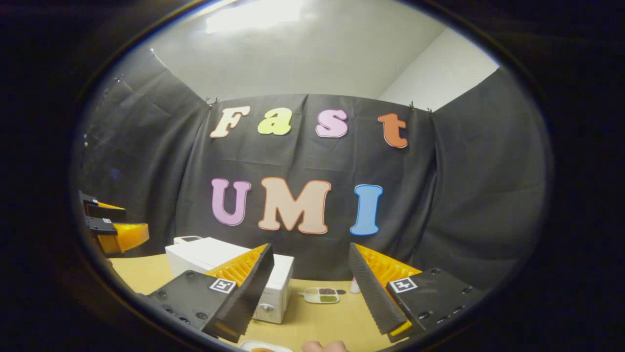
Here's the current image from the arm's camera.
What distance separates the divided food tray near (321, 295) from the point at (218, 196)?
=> Around 83.5 centimeters, point to point.
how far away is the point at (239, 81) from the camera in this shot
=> 160.9 centimeters from the camera.
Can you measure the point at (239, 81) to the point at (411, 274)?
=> It comes to 251.5 centimeters.
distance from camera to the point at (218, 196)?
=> Approximately 82.7 centimeters.
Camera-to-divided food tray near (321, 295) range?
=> The divided food tray near (321, 295) sits about 53.9 centimeters away.
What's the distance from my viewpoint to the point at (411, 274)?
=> That's 7.4 centimeters.
